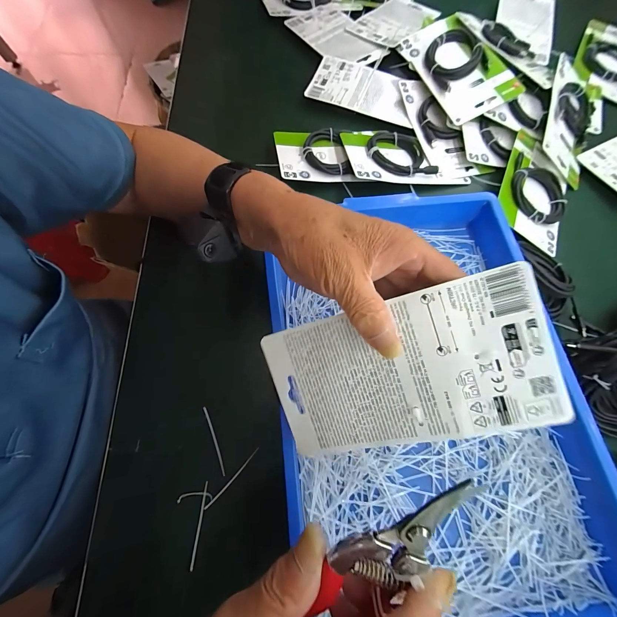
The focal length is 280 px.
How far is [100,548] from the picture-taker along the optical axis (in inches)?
11.01

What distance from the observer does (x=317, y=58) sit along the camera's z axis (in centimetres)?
47.0

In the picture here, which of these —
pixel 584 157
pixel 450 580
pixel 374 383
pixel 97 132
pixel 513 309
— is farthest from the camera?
pixel 584 157

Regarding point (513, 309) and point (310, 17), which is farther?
point (310, 17)

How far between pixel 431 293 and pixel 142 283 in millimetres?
337

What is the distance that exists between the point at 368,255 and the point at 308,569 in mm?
170

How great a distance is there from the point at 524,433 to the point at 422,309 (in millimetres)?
209

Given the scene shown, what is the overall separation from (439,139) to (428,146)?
0.022 meters

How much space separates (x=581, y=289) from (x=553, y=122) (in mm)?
230

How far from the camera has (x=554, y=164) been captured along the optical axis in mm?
384

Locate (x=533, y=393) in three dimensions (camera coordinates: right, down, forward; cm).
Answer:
(13.5, 5.1, 16.6)

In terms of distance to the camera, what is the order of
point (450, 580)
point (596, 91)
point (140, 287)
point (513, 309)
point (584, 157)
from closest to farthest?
point (450, 580) < point (513, 309) < point (140, 287) < point (584, 157) < point (596, 91)

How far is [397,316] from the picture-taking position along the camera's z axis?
18.3cm

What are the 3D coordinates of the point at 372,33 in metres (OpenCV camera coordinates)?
(0.112, -0.479, 0.484)

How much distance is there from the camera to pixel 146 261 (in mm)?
344

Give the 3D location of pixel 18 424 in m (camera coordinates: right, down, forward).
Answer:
(-0.198, 0.080, 0.190)

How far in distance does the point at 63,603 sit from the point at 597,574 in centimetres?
55.9

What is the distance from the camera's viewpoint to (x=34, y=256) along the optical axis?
217 millimetres

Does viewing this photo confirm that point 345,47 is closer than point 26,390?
No

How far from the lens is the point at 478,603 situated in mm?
234

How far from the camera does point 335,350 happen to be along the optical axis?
199 millimetres

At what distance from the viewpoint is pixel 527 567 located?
0.795ft

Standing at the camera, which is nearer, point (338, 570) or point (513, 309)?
point (338, 570)
